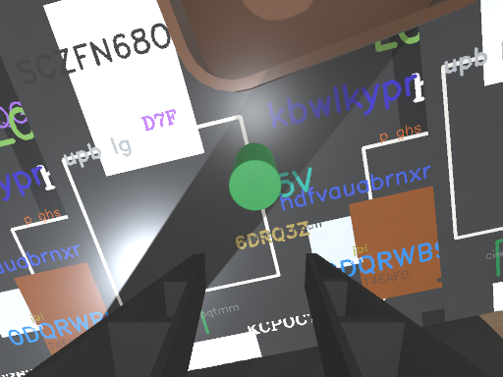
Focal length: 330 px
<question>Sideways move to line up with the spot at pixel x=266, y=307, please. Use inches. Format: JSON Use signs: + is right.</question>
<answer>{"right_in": 0.5}</answer>
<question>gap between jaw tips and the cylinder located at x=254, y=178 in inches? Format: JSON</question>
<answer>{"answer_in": 4.3}</answer>
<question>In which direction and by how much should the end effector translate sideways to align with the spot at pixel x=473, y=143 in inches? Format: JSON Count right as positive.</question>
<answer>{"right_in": 7.6}</answer>
